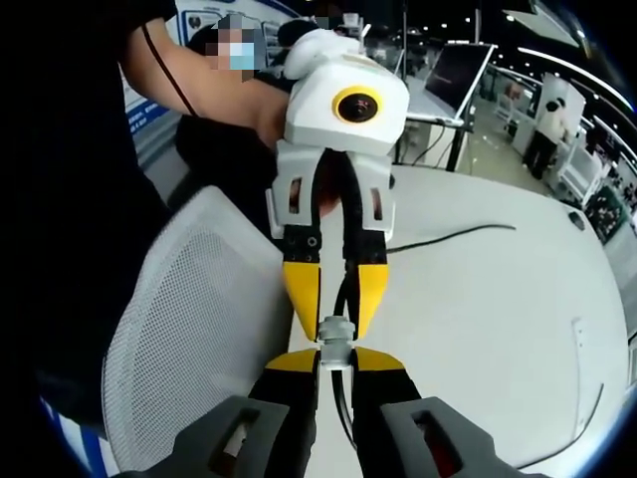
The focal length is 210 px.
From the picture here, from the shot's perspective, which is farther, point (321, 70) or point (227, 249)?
point (227, 249)

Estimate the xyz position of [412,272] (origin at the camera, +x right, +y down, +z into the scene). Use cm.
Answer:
(13.1, 3.8, 30.7)

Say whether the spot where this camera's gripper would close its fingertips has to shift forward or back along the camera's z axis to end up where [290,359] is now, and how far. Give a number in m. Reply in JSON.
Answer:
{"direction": "back", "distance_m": 0.036}

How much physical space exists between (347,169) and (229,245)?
199mm

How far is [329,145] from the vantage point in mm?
131

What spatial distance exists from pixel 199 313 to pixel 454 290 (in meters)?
0.36

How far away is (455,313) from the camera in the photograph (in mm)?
259

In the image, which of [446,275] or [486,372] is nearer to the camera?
[486,372]

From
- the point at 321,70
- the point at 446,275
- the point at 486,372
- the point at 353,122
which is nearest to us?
the point at 321,70

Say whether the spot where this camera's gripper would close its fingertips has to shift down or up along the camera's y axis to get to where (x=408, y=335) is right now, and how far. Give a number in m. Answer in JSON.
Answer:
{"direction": "down", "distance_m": 0.054}

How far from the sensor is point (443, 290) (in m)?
0.28

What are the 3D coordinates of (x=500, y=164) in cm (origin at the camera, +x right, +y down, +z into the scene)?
(231.7, -111.8, 196.9)

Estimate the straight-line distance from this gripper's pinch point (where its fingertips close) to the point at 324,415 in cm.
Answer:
15.3

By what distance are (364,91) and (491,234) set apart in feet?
1.35

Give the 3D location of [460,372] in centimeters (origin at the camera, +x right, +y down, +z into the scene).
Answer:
(17.7, 16.8, 20.4)

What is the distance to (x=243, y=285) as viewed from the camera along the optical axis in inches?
11.02

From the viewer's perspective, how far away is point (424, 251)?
1.082ft

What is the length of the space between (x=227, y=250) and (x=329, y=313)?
0.536 ft

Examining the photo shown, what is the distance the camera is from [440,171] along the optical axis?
0.48m

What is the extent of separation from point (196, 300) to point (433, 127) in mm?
2094

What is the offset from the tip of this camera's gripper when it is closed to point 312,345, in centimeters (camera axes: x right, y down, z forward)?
(-2.5, 6.3, 12.5)

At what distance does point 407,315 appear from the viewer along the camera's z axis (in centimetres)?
26.6

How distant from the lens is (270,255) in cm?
32.4

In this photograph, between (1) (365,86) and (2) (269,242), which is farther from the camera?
(2) (269,242)

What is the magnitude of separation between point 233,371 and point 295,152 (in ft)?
0.90

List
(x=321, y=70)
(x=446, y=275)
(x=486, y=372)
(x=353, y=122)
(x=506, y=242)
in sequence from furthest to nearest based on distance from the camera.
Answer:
1. (x=506, y=242)
2. (x=446, y=275)
3. (x=486, y=372)
4. (x=353, y=122)
5. (x=321, y=70)

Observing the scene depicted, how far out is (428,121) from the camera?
38.9 centimetres
